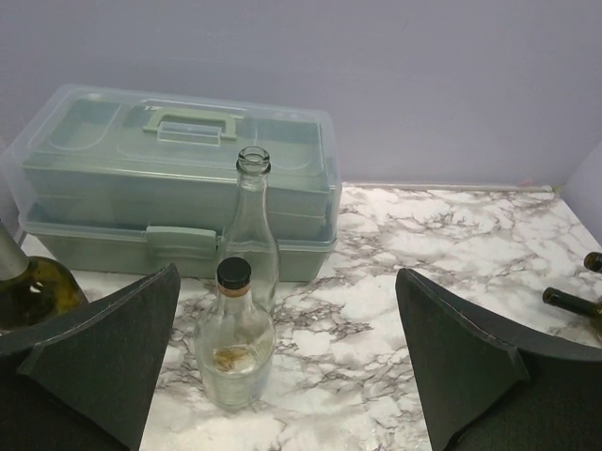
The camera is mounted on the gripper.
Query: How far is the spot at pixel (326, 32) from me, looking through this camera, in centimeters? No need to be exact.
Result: Approx. 57 centimeters.
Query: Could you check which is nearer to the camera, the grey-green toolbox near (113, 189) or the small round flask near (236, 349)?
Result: The small round flask.
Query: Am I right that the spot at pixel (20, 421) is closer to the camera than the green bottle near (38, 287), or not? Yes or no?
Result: Yes.
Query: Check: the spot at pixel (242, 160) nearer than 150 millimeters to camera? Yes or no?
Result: No.
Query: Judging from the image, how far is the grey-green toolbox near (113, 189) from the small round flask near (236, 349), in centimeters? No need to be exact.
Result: Approx. 25 centimeters.
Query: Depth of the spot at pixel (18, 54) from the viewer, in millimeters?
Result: Approx. 532 millimeters.
